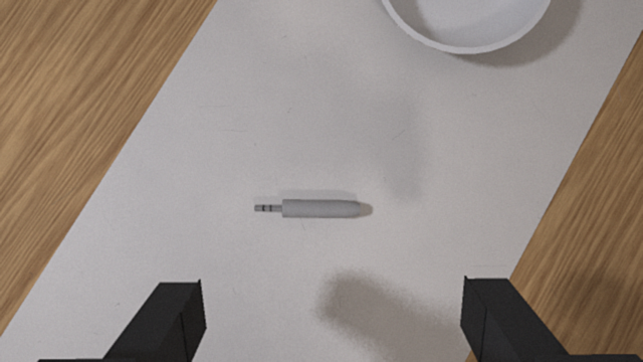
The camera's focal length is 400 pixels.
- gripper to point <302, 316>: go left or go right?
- Left
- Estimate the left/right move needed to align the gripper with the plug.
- Left 0.9 centimeters
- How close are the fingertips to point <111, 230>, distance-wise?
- 12.8 centimeters
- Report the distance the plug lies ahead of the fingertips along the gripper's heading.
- 5.9 centimeters
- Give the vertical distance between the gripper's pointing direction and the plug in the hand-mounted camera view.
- Up 1.2 centimeters
